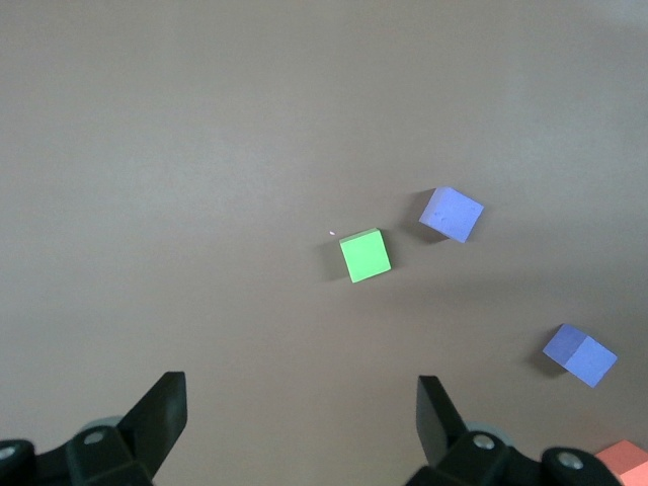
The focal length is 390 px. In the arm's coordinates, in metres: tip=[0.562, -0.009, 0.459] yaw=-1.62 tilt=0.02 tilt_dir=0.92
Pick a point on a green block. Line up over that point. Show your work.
Green block: at (365, 255)
Spot straight below the gripper: (327, 265)
Error right in the picture ≈ 0.056 m
Error up in the picture ≈ 0.020 m
Picture right, in the arm's axes = (cos(yaw), sin(yaw)) = (cos(-1.62), sin(-1.62)) = (-0.049, -0.999)
Picture up, in the arm's axes = (-sin(yaw), cos(yaw)) = (0.999, -0.049)
Move = error right × picture right + error up × picture up = 0.056 × (-0.049, -0.999) + 0.020 × (0.999, -0.049) = (0.017, -0.057) m
New position = tip + move = (0.562, -0.009) + (0.017, -0.057) = (0.579, -0.066) m
Length of the move = √(0.017² + (-0.057)²) = 0.059 m
Lined up before the move (within 0.02 m)? 0.059 ≥ 0.02, so no
